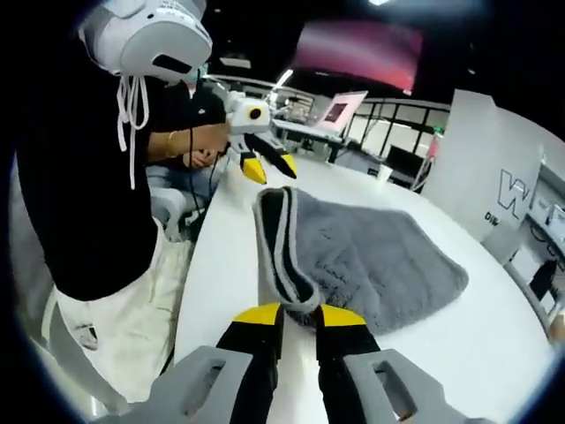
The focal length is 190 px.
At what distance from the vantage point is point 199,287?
141 millimetres

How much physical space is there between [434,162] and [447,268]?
8.807ft

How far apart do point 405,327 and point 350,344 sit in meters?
0.136

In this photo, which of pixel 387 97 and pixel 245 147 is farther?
pixel 387 97

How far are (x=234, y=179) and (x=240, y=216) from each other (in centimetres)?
14.9

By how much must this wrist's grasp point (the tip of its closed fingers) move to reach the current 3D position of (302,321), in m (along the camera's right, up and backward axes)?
(-0.004, -0.028, -0.010)

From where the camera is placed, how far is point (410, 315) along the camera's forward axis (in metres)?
0.157

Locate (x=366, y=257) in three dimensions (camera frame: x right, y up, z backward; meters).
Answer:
(0.095, -0.048, -0.227)

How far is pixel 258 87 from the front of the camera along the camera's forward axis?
422.5 cm

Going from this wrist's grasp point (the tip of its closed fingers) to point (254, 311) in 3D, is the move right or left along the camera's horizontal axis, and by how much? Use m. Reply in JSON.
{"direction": "left", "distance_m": 0.033}

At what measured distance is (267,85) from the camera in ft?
13.853

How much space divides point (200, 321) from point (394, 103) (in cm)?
509.8

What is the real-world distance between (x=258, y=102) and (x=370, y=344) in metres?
0.348

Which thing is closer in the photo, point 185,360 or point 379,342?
point 185,360

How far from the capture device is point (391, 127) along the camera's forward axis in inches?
141.33

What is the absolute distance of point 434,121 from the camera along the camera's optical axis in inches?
96.76

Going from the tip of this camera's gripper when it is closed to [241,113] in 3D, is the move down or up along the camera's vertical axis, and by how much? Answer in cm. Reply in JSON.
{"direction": "up", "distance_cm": 24.0}

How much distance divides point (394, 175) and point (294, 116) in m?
2.983

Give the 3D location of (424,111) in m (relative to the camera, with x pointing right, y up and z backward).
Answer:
(2.694, 2.248, -2.660)

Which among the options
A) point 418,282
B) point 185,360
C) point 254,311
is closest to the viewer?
point 185,360

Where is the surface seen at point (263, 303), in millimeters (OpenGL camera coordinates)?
(-26, -72, -149)

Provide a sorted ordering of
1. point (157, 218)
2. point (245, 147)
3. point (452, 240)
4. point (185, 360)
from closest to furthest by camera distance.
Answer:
1. point (185, 360)
2. point (245, 147)
3. point (157, 218)
4. point (452, 240)

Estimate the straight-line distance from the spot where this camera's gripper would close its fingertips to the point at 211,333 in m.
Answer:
0.079

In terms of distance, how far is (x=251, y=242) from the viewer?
0.216 m

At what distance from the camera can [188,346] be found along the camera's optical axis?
0.093 meters

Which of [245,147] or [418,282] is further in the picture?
[245,147]

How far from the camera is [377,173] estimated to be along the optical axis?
2.255 m
